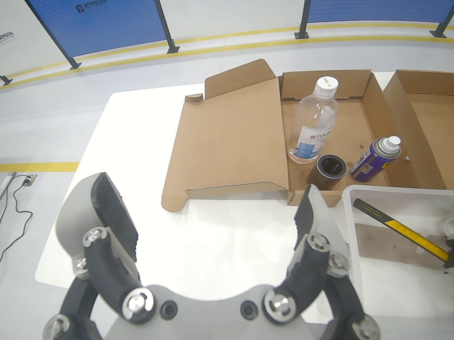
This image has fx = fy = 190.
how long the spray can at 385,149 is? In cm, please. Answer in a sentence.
It's 10.9 cm long.

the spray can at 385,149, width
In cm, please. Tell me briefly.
4.4 cm wide.

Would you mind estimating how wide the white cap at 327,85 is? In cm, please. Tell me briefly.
Probably around 3.0 cm.

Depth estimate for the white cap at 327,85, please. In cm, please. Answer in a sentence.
Its depth is about 27.1 cm.

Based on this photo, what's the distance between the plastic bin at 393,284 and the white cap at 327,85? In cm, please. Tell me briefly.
34.0 cm

